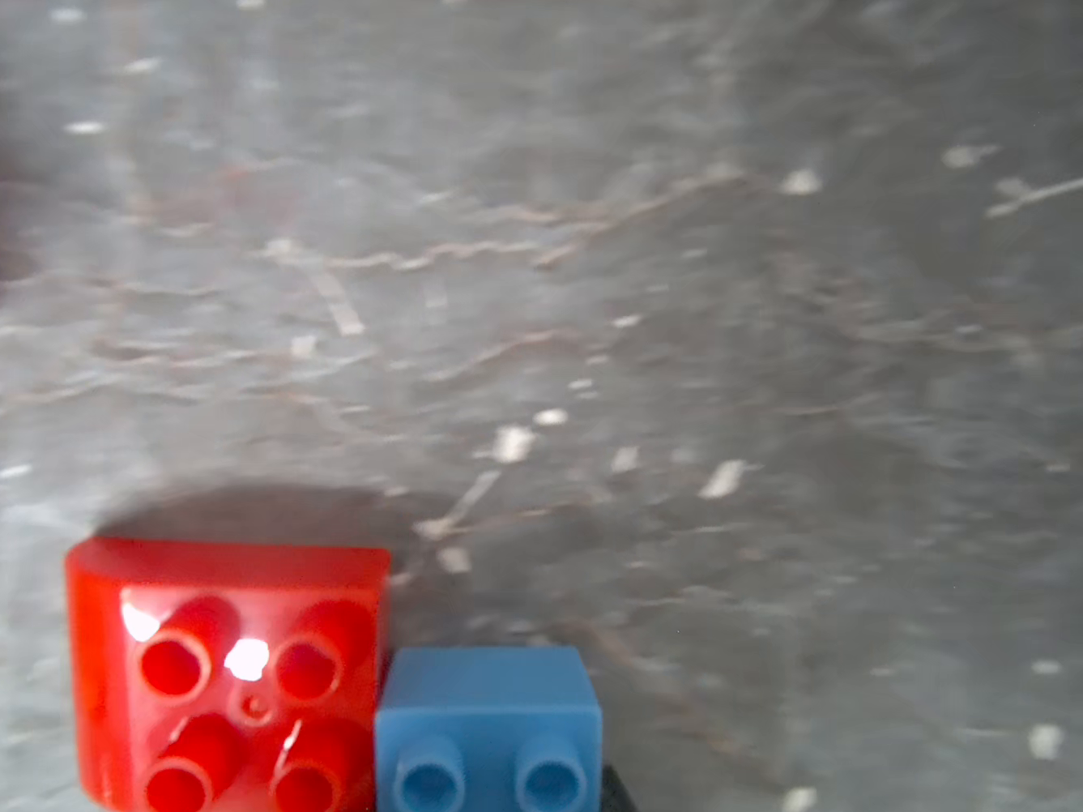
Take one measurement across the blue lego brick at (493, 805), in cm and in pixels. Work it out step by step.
Real size ≈ 3.0 cm
Edge pixels: (377, 805), (599, 805)
Size in the image = 599 − 377 = 222 px
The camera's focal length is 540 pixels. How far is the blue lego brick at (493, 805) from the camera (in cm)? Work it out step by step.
Distance from the camera = focal length × real size ÷ size in the image = 540 × 3.0 ÷ 222 = 7.3 cm
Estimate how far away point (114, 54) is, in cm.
7.6
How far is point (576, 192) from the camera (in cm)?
8.4
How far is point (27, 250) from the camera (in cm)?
7.9
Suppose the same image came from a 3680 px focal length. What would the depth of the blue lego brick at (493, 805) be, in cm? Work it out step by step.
Distance from the camera = focal length × real size ÷ size in the image = 3680 × 3.0 ÷ 222 = 49.7 cm
